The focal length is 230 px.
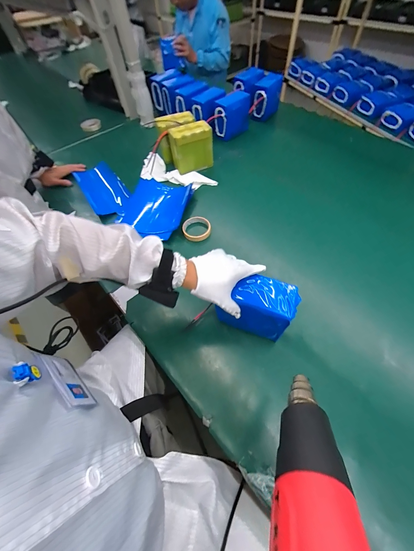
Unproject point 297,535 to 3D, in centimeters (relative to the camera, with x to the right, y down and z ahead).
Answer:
(6.6, 18.7, 17.1)

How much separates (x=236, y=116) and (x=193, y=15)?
3.569 ft

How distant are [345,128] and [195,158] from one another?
2.112ft

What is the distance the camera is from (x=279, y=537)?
175 mm

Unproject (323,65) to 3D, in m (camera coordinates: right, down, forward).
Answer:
(0.756, -1.378, 1.398)

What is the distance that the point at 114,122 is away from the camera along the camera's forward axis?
1.077m

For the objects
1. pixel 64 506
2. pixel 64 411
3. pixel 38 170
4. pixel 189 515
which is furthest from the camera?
pixel 38 170

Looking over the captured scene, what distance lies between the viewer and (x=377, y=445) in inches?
16.48

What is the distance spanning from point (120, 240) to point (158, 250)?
0.201ft

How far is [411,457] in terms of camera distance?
0.398 metres

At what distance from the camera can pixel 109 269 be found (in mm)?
353

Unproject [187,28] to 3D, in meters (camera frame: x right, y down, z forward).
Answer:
(-0.127, -1.616, 1.408)

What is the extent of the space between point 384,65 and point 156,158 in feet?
5.052

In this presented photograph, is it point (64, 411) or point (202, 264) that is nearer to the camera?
point (64, 411)

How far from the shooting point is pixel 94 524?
0.738 ft

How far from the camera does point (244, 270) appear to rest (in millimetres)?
417

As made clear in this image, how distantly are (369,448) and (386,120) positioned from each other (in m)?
1.365

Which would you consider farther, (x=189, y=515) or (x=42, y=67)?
(x=42, y=67)

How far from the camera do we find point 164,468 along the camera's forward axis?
40.5 cm

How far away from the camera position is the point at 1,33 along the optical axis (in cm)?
157.7

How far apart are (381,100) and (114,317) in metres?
1.793

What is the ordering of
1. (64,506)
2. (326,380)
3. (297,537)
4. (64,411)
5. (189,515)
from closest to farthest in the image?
(297,537), (64,506), (64,411), (189,515), (326,380)

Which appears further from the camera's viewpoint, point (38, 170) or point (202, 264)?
point (38, 170)
